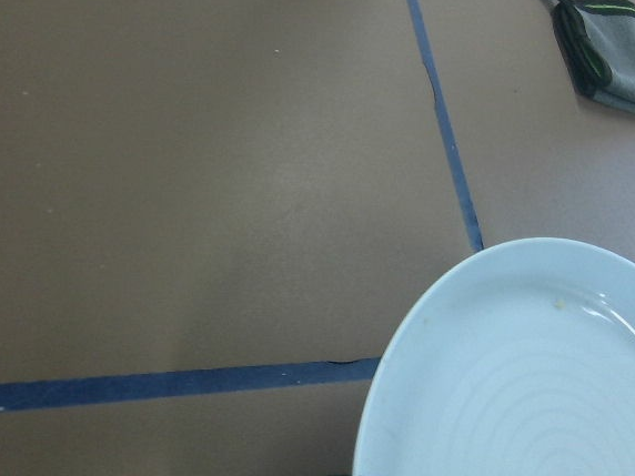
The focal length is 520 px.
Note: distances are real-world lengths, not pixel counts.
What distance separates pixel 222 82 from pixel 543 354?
202 mm

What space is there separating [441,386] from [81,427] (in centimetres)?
13.1

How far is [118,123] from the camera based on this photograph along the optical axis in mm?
240

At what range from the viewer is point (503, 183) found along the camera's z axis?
0.33 metres

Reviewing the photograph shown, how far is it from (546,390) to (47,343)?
19.4 centimetres

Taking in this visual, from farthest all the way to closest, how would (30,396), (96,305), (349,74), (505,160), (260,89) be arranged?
(505,160) → (349,74) → (260,89) → (96,305) → (30,396)

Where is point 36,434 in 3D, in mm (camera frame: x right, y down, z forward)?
(-98, 68, 180)

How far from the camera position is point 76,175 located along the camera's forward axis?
223 millimetres

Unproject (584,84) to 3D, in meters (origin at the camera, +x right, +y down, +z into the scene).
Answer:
(0.207, -0.119, 0.397)

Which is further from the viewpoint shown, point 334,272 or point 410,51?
point 410,51

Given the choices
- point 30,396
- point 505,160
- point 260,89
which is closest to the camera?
point 30,396

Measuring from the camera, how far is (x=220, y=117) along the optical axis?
26.3 cm

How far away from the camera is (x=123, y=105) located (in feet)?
0.80

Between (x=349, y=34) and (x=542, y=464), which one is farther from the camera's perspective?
(x=349, y=34)

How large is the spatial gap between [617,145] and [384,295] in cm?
25.5

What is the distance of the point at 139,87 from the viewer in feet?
0.83

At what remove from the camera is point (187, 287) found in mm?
222

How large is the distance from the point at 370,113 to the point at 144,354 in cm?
18.5

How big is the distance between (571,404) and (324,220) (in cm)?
13.6

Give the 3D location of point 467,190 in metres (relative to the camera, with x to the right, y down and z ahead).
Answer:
(0.091, -0.029, 0.311)

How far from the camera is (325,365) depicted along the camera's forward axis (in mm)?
233

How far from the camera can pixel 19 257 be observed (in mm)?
202
